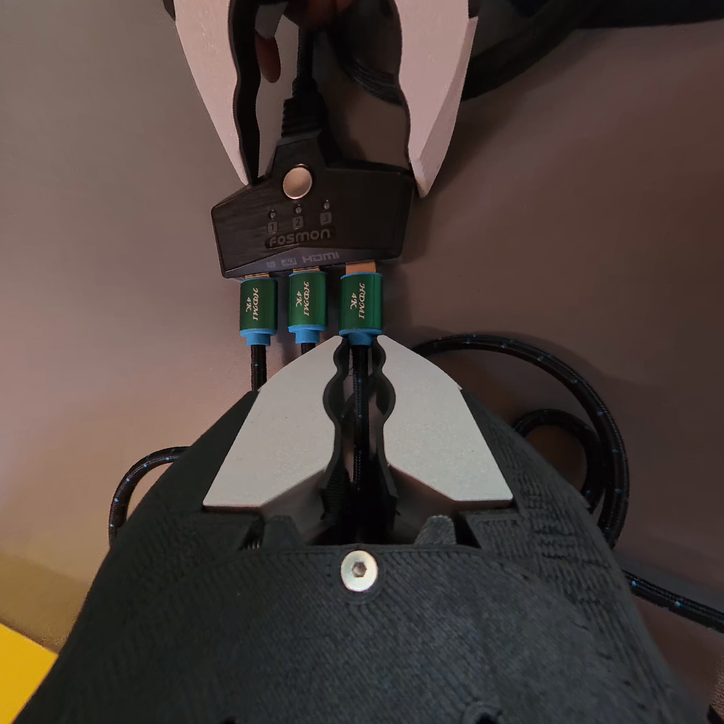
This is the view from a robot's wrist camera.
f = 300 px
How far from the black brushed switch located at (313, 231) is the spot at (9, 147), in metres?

Straight-line distance, the spot at (9, 147) to the black brushed switch located at (313, 231): 0.251 m.

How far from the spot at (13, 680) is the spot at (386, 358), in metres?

Straight-line distance, the spot at (386, 358) to the spot at (13, 680): 0.279 m.

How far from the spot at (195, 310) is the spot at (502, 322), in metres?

Straight-line distance, the spot at (502, 322) to the spot at (195, 310): 0.162 m.

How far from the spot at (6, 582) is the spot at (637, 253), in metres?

Straight-line distance, the spot at (637, 253) to the spot at (6, 582): 0.405 m.

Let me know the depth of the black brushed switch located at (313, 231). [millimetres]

Relative to the camera, the black brushed switch located at (313, 231) sits at a depth of 135 mm.

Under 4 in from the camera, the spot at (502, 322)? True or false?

false

